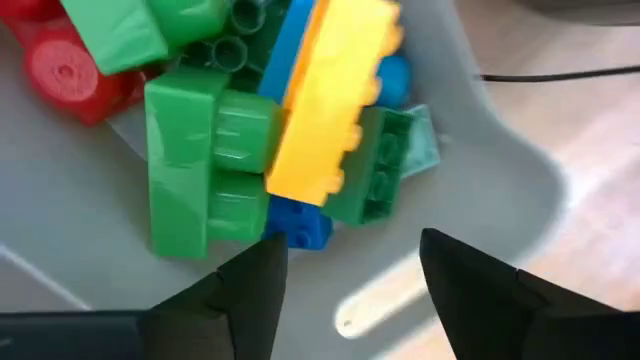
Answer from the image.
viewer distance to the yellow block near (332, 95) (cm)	9
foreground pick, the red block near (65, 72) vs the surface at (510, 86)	red block near (65, 72)
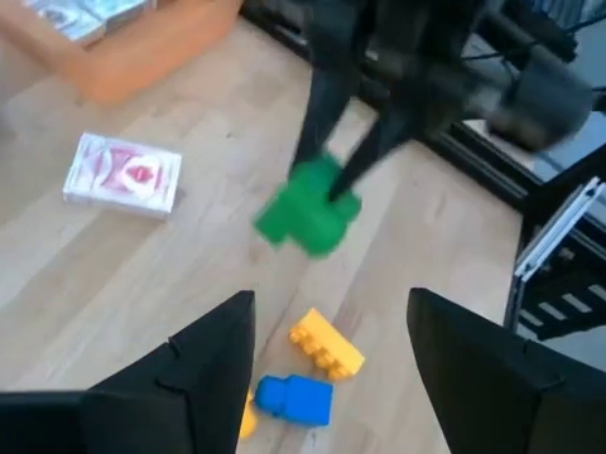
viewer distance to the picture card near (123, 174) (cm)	37
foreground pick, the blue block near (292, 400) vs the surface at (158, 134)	blue block near (292, 400)
